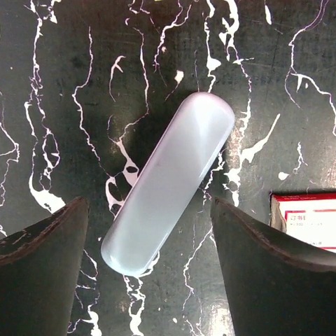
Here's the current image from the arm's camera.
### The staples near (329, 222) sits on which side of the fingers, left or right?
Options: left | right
right

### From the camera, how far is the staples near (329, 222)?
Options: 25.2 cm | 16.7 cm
16.7 cm

